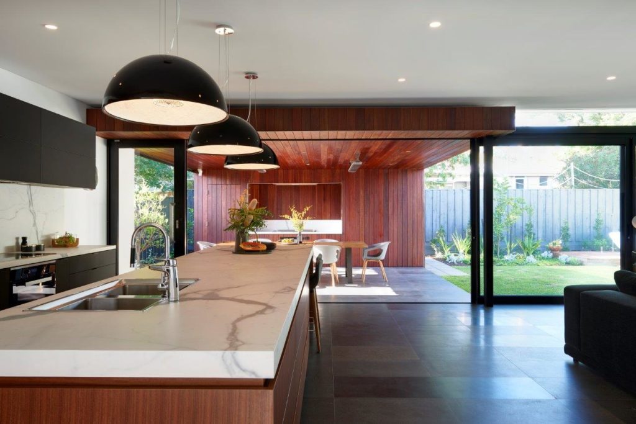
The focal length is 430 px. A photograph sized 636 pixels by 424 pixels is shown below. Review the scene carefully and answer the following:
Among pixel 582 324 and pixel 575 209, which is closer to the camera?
pixel 582 324

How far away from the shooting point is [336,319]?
510 centimetres

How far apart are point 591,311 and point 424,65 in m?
2.55

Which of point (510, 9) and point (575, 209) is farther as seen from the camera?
point (575, 209)

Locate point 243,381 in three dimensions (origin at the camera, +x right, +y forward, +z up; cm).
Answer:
(-21, 121, -47)

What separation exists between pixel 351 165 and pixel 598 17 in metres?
5.79

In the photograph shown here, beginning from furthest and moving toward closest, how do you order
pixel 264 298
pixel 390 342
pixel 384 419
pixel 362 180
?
1. pixel 362 180
2. pixel 390 342
3. pixel 384 419
4. pixel 264 298

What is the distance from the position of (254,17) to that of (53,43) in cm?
180

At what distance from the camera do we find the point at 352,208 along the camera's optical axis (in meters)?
10.2

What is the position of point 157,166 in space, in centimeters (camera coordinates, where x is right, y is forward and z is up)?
(-222, 596, 63)

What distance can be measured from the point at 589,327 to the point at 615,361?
367 millimetres

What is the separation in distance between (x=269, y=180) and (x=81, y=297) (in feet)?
27.3

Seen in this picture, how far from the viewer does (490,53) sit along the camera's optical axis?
12.5 ft

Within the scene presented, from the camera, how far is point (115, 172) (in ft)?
19.6

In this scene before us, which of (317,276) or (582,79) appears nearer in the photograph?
(317,276)

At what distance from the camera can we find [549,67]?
4172 mm

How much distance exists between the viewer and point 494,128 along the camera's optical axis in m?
5.35

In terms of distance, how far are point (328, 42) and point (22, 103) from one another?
276cm

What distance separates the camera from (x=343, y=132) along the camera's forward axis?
17.9ft

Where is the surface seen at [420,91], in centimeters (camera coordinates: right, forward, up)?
(117, 494, 138)

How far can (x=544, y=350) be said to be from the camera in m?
3.94

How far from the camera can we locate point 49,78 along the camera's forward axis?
4.53 m

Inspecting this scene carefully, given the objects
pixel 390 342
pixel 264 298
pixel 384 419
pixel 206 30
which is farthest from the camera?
pixel 390 342
